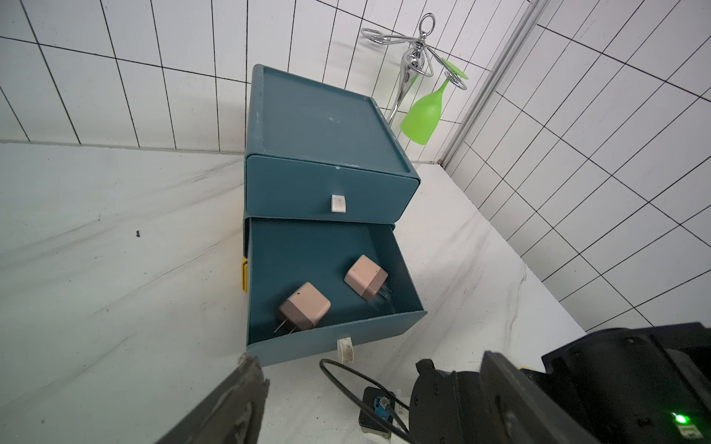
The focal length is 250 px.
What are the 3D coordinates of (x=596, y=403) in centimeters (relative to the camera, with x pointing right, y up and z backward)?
(13.7, -10.1, -14.8)

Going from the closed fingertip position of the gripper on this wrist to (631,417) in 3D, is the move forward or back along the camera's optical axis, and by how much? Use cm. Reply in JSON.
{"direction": "forward", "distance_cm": 3.5}

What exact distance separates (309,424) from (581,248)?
70.8 cm

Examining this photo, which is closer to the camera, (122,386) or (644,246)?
(122,386)

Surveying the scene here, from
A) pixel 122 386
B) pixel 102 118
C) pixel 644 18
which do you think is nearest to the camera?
pixel 122 386

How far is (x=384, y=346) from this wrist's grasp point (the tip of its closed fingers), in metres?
0.311

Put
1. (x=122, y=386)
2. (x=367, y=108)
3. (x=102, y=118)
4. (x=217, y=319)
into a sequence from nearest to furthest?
(x=122, y=386), (x=217, y=319), (x=367, y=108), (x=102, y=118)

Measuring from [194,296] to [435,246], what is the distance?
1.523ft

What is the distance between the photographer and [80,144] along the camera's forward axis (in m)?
0.431

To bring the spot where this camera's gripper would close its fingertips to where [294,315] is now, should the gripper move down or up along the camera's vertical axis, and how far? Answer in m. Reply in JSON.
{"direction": "down", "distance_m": 0.046}

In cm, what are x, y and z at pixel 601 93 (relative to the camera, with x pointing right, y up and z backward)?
(54.0, 27.8, -56.9)

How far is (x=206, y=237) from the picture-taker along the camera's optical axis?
38.9 centimetres

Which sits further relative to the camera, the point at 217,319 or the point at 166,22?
the point at 166,22

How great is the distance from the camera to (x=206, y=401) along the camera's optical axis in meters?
0.070

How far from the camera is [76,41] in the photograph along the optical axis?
368 mm

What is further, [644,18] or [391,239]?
[644,18]

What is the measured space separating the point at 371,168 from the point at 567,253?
2.131 feet

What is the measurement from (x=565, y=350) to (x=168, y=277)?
435 mm

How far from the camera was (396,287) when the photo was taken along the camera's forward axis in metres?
0.363

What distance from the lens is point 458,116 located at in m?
0.821

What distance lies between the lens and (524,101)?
0.706m

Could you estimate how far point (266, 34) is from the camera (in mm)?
467

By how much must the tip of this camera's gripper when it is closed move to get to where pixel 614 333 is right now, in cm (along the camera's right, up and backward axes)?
(15.1, -1.3, -5.6)

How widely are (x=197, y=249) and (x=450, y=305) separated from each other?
1.451 ft

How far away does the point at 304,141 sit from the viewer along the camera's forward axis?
26.4 centimetres

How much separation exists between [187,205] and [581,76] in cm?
88.6

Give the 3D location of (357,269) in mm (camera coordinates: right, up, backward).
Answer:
(-10, -61, -343)
